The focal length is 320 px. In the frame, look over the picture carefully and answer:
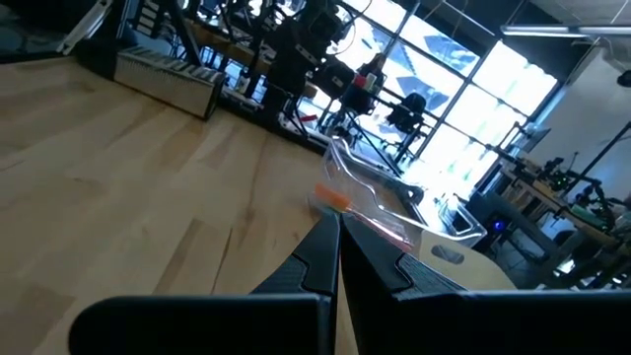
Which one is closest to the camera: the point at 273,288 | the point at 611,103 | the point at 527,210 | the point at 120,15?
the point at 273,288

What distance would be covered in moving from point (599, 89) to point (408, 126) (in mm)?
2268

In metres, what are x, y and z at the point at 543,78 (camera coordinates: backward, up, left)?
(-4.252, 1.301, -3.076)

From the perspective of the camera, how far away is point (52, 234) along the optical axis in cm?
25.5

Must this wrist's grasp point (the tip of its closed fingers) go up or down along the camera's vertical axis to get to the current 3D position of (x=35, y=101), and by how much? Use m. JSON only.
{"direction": "up", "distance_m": 0.111}

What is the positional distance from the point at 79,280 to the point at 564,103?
17.160 ft

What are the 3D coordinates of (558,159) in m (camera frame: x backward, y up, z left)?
(-3.906, 0.203, -3.006)

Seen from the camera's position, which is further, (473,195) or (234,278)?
(473,195)

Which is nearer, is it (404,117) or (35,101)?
(35,101)

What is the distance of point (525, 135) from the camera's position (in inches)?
163.79

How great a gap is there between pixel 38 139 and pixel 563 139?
16.250ft

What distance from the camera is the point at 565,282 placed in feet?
9.96

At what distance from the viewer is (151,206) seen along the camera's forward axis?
338 mm

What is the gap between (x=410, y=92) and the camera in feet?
14.87

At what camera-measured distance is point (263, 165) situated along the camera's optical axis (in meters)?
0.57

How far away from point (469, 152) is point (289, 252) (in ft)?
15.67

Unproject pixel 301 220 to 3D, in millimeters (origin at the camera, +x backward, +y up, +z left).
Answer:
(-469, -65, 18)

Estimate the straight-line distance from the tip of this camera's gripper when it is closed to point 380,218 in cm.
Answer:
40.6

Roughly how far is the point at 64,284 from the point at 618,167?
4.69 metres

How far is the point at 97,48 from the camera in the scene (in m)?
0.55

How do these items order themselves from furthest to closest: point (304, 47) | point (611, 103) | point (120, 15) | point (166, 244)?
point (611, 103)
point (120, 15)
point (304, 47)
point (166, 244)

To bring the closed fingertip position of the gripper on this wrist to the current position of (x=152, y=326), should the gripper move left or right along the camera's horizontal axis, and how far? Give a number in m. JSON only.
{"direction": "left", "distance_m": 0.028}

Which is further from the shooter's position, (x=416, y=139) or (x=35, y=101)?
(x=416, y=139)

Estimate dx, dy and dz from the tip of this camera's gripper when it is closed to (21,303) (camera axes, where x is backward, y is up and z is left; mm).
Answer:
(-95, -63, 198)

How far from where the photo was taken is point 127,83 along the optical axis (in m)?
0.57

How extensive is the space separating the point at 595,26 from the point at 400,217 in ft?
15.51

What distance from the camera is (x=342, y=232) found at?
0.302 ft
